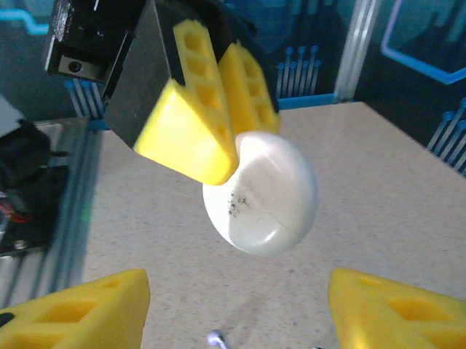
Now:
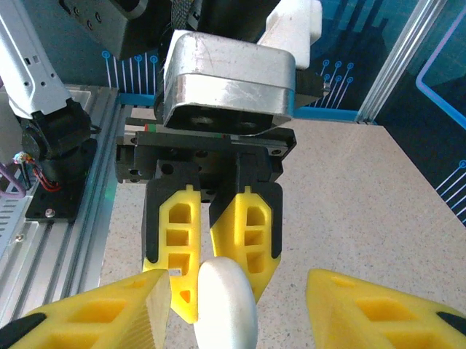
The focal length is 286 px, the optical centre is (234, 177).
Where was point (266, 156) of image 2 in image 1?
moved
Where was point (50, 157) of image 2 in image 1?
[14, 185]
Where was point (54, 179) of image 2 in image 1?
[23, 210]
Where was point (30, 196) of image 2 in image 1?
[1, 232]
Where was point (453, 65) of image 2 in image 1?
[412, 22]
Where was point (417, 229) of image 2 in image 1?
[416, 190]
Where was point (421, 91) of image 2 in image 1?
[390, 56]
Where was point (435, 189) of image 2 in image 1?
[427, 149]
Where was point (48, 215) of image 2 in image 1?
[18, 247]
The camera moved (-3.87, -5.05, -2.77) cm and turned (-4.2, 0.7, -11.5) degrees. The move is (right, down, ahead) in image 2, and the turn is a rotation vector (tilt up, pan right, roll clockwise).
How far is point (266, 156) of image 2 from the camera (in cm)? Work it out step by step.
Match in image 1: it moved, so can't triangulate
Depth by eye ≈ 15.6 cm
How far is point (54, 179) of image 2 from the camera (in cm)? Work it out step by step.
Match in image 1: (23, 210)
Lens distortion: small
With the camera's turn undone = (23, 210) rotated by (4.2, -0.7, 11.5) degrees = (17, 146)
Shift in x = 17 - 54 = -37 px
Pixels from centre = 17 - 234 = -217 px
Depth = (focal length · move right - pixels from centre · move ahead) / shift = (286 · (-3.87) - (-217) · (-2.77)) / (-37) = (-1106.82 - 601.09) / (-37) = -1707.91 / (-37) = 46.2 cm
